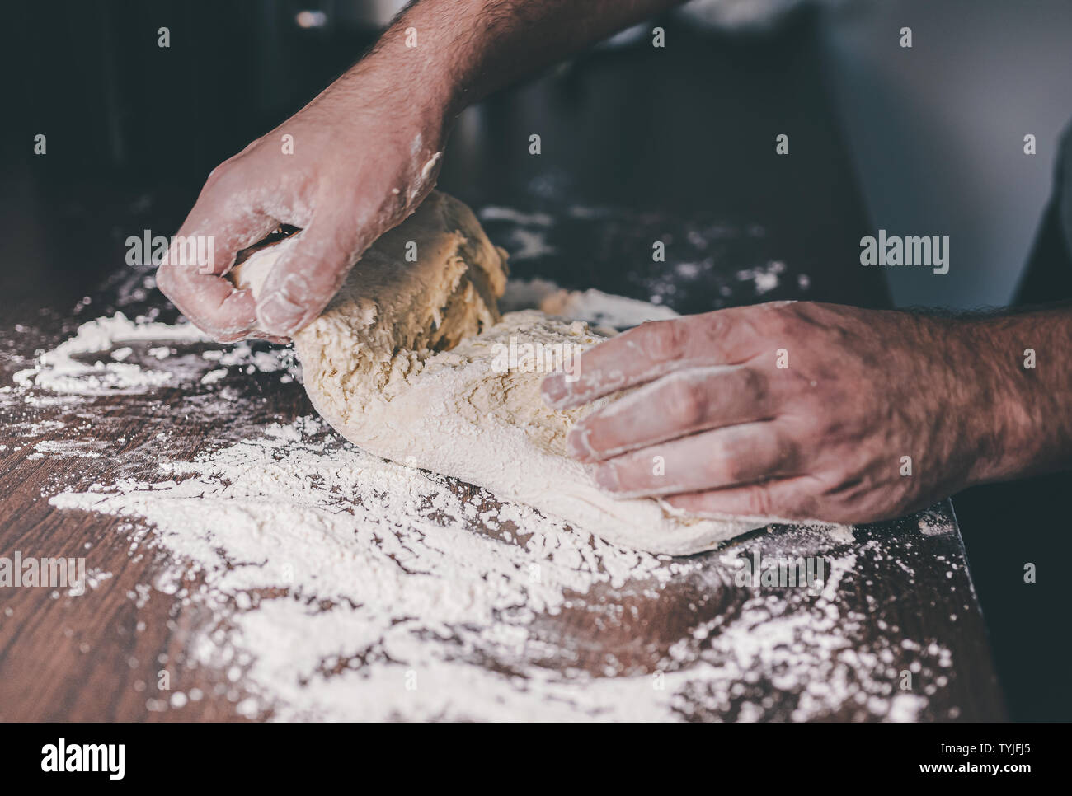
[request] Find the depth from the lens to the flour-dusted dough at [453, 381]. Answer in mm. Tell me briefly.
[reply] The camera is 414 millimeters from the flour-dusted dough at [453, 381].
